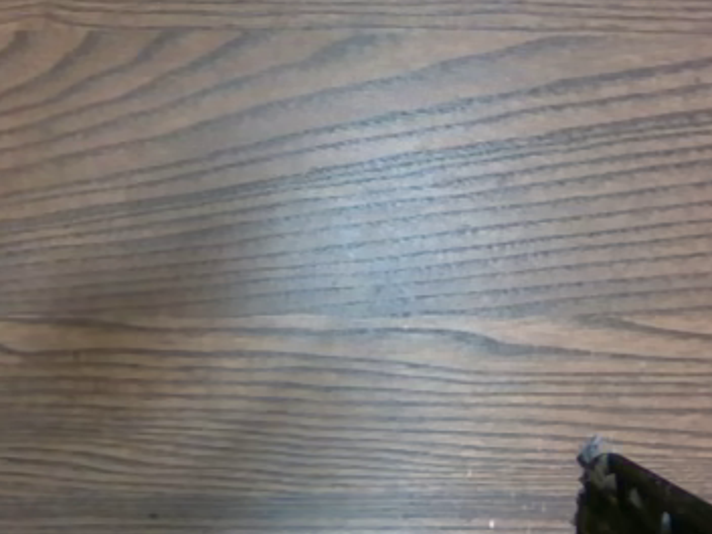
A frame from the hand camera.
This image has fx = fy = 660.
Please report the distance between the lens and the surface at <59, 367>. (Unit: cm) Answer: 25.9cm
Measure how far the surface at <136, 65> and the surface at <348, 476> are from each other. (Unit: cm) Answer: 19.4cm
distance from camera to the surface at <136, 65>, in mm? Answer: 268mm
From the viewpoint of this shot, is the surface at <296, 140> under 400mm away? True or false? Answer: true
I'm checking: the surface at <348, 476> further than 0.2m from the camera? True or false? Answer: true
